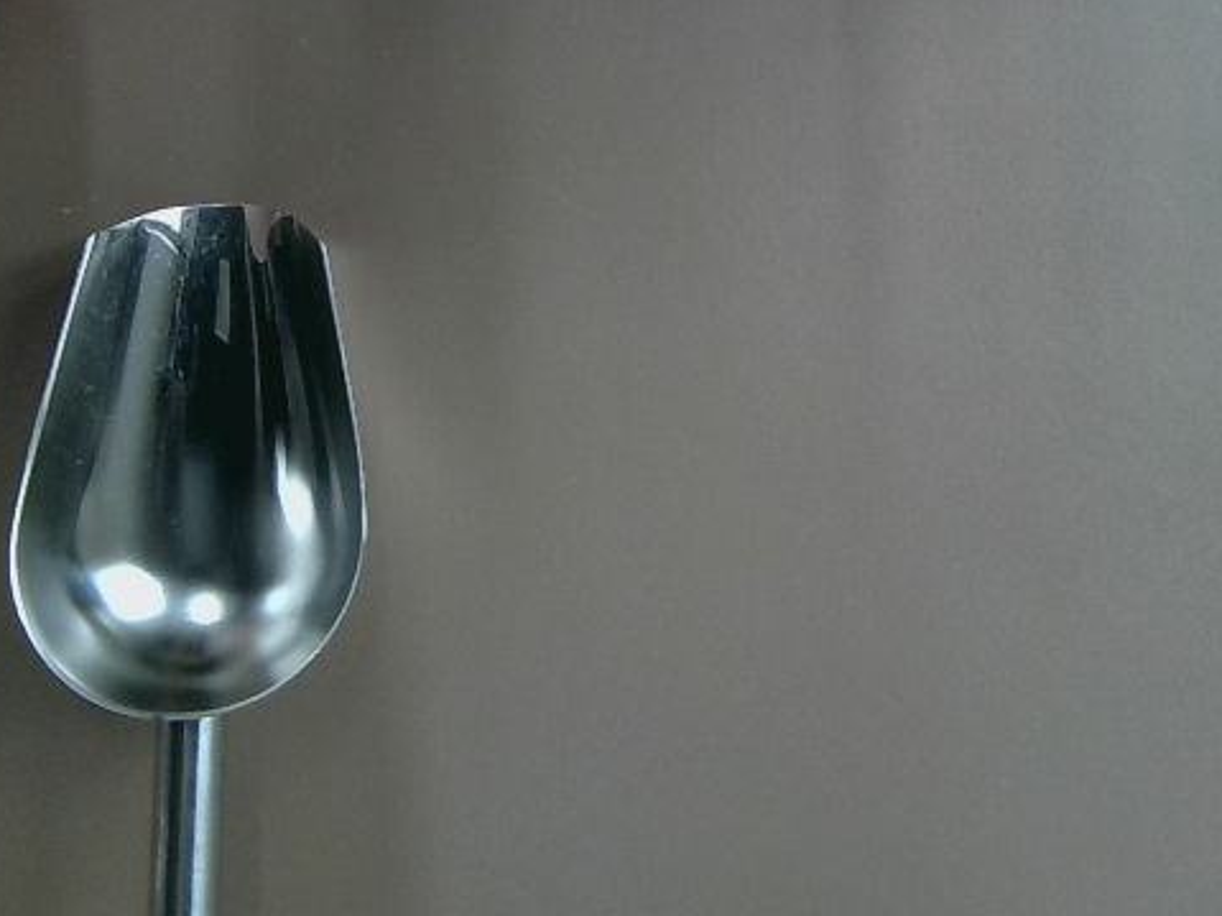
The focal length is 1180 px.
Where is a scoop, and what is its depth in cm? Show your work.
Pixel: (190, 506)
Edges: (16, 517), (349, 593)
Size in pixels = sqrt((349 - 16)^2 + (593 - 517)^2) = 342 px
Real size ≈ 9.5 cm
Distance = focal length * real size / size in pixels = 1180 * 9.5 / 342 = 32.8 cm
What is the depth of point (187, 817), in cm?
32.0
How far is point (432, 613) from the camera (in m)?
0.37
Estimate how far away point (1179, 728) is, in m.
0.38
